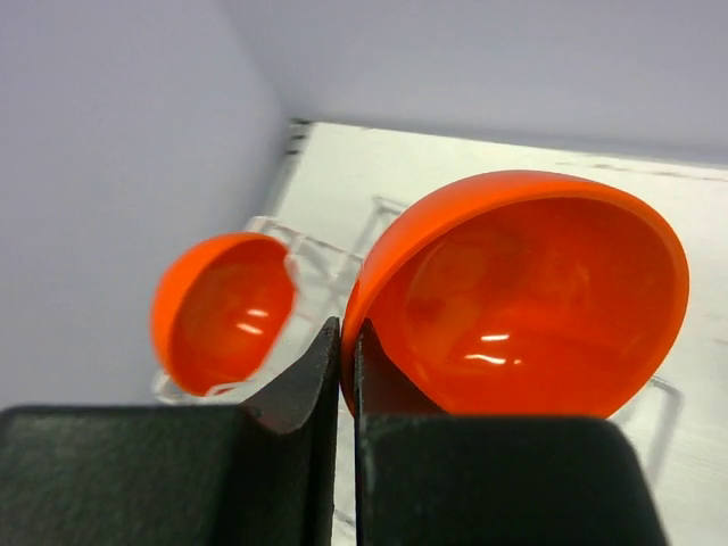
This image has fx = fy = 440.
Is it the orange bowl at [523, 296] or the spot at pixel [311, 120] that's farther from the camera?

spot at pixel [311, 120]

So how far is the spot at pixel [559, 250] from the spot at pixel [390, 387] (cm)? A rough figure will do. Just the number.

12

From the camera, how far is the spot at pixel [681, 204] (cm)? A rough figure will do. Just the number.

51

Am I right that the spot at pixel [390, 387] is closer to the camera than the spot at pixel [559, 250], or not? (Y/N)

Y

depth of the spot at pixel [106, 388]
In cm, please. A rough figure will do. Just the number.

51

